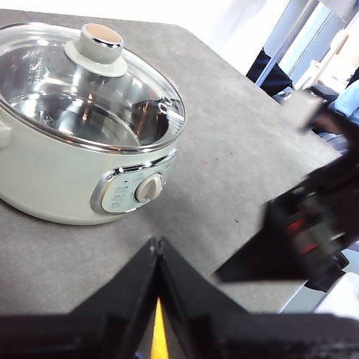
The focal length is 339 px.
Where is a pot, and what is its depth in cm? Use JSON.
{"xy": [47, 168], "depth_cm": 32.8}
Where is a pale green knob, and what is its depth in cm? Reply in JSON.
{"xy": [99, 47], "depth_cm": 34.6}
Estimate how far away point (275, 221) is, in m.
0.267
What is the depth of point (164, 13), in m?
1.072
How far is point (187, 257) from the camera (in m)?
0.451
